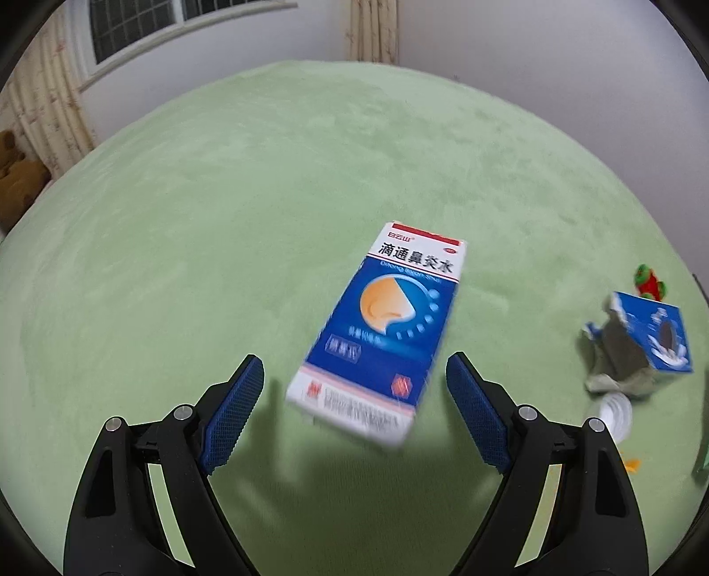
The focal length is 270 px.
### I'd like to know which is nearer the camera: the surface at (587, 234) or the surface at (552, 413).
The surface at (552, 413).

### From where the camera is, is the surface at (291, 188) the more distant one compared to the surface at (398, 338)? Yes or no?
Yes.

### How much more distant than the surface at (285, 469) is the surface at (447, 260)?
1.4 in.

